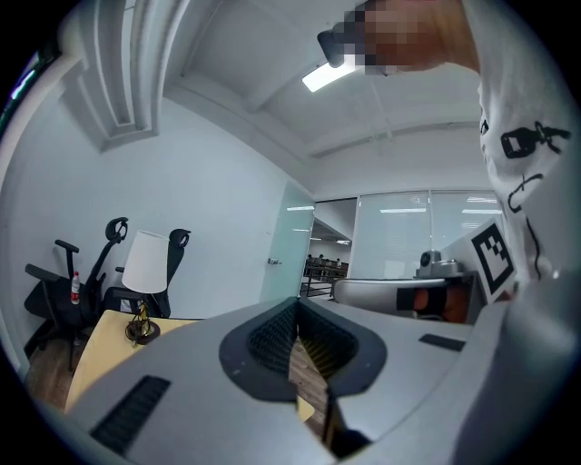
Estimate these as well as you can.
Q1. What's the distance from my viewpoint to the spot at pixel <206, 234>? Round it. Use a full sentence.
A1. From the look of it, the spot at pixel <206, 234> is 1.4 m from the camera.

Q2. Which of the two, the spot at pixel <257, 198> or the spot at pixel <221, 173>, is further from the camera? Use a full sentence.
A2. Comparing the spot at pixel <257, 198> with the spot at pixel <221, 173>, the object at greater depth is the spot at pixel <257, 198>.

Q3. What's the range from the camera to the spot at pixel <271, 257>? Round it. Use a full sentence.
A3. The spot at pixel <271, 257> is at a depth of 2.0 m.

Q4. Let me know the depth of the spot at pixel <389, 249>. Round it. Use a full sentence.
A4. The distance between the lens and the spot at pixel <389, 249> is 1.6 m.

